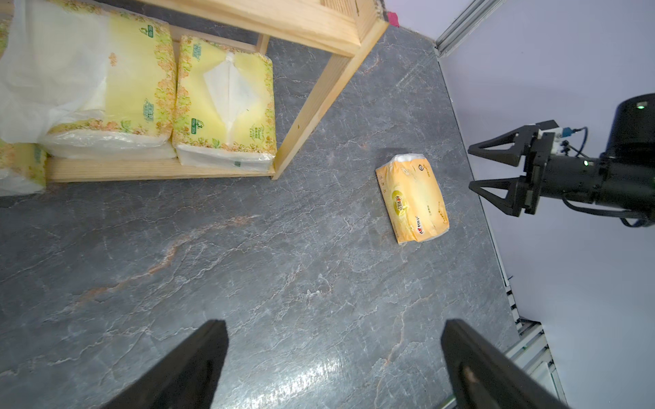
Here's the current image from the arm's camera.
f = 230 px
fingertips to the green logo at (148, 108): 0.166 m left / 0.064 m up / 0.161 m forward
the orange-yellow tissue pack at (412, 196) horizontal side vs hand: right
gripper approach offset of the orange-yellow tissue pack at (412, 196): 0.266 m
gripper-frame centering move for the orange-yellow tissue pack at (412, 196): 0.132 m right / 0.070 m down
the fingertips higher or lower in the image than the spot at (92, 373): higher
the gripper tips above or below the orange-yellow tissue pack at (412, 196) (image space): below
